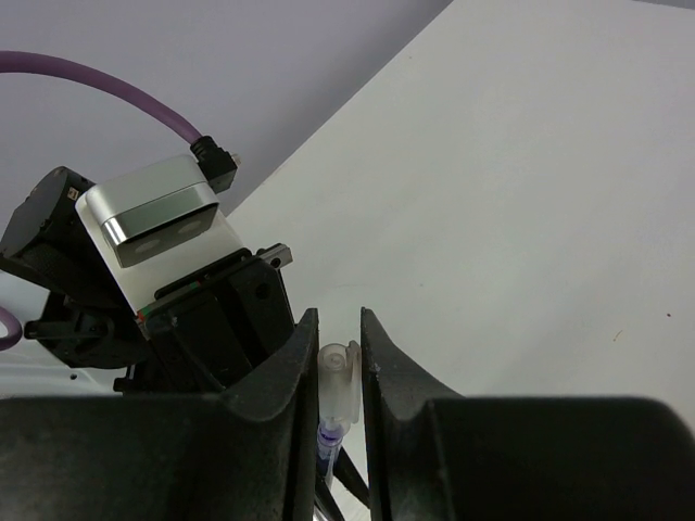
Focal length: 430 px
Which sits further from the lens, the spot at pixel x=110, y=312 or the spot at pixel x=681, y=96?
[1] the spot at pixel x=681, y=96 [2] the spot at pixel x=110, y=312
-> 1
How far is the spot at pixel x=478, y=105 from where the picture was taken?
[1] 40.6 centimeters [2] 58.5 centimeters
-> 2
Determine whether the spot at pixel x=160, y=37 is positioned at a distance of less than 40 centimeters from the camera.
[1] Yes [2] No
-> 2
